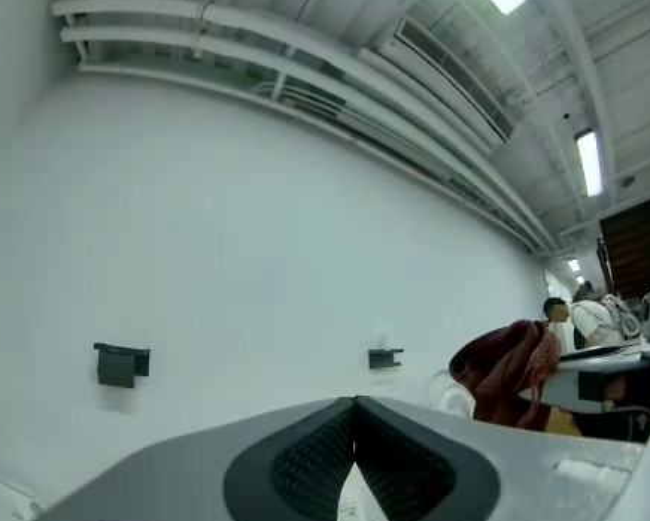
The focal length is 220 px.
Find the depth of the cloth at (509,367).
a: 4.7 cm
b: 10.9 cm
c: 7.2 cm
b
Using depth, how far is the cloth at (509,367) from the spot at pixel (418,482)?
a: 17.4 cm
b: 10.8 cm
b
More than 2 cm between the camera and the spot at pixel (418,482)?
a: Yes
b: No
a
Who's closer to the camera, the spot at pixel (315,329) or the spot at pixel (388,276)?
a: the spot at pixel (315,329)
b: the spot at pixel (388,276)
a
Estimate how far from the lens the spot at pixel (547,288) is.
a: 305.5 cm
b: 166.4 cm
a
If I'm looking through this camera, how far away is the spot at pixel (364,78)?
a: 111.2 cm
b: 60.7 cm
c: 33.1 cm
a
